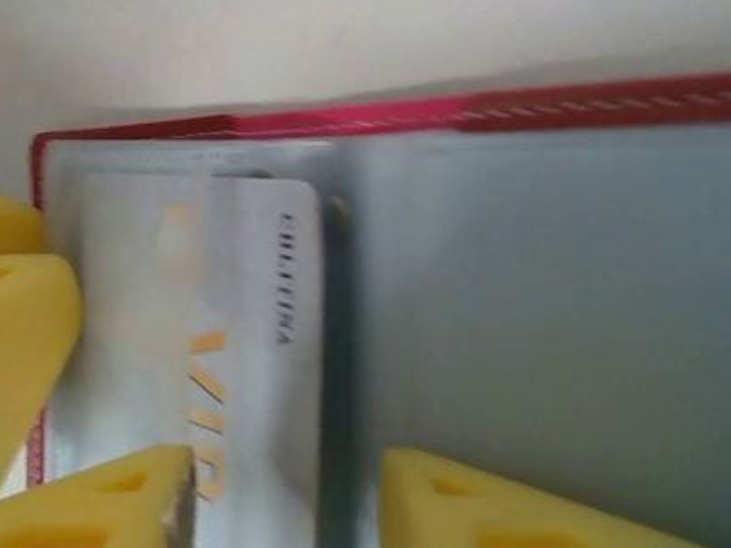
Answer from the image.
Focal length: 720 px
Question: Suppose you drive the end effector forward by 8 mm. Would you still come up short of the credit card seen at <247, 334>? Yes or no?
Answer: yes

Question: From the wrist cam's point of view, where is the credit card seen at <247, 334> relative to the gripper's aim, horizontally and vertically (mm)?
Answer: left 6 mm; up 9 mm

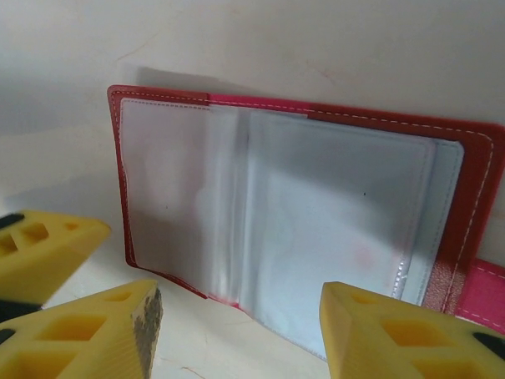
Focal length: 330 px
Question: Suppose you drive the end effector forward by 57 mm. Would you still come up short of the holder seen at <305, 204>? Yes or no?
Answer: no

Question: From the wrist cam's point of view, where is the holder seen at <305, 204> relative to the gripper's aim, horizontally and vertically (mm)?
Answer: right 26 mm; up 4 mm

